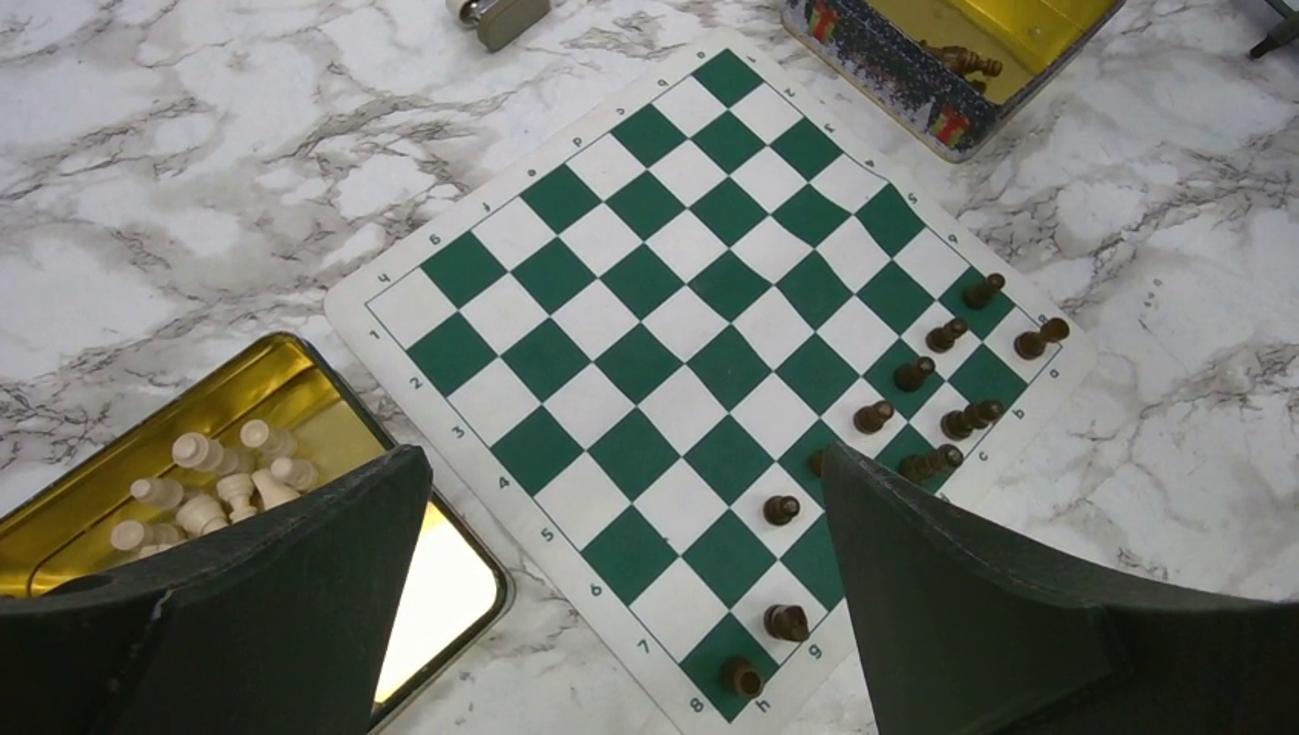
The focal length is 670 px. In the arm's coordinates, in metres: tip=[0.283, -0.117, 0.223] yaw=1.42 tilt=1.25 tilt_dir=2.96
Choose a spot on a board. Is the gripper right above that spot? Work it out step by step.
Board: pixel (633, 329)
Going straight down, the gripper lands at: (607, 560)
Gap right in the image ~ 0.012 m
Gap up in the image ~ 0.128 m
Image right, in the arm's axes = (cos(yaw), sin(yaw)) = (cos(1.42), sin(1.42)) = (0.150, 0.989)
Image up, in the arm's axes = (-sin(yaw), cos(yaw)) = (-0.989, 0.150)
Move = gap right * image right + gap up * image up = 0.012 * (0.150, 0.989) + 0.128 * (-0.989, 0.150) = (-0.125, 0.031) m
Target = tip + move = (0.283, -0.117) + (-0.125, 0.031) = (0.158, -0.086) m
Length of the move = sqrt((-0.125)**2 + 0.031**2) = 0.129 m
Lined up (within 0.02 m)? 0.129 >= 0.02, so no
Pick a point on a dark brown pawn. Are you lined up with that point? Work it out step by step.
Dark brown pawn: pixel (1030, 343)
Going straight down, the gripper lands at: (607, 560)
Gap right in the image ~ 0.249 m
Gap up in the image ~ 0.123 m
Image right, in the arm's axes = (cos(yaw), sin(yaw)) = (cos(1.42), sin(1.42)) = (0.150, 0.989)
Image up, in the arm's axes = (-sin(yaw), cos(yaw)) = (-0.989, 0.150)
Move = gap right * image right + gap up * image up = 0.249 * (0.150, 0.989) + 0.123 * (-0.989, 0.150) = (-0.084, 0.265) m
Target = tip + move = (0.283, -0.117) + (-0.084, 0.265) = (0.199, 0.148) m
Length of the move = sqrt((-0.084)**2 + 0.265**2) = 0.278 m
Lined up (within 0.02 m)? 0.278 >= 0.02, so no
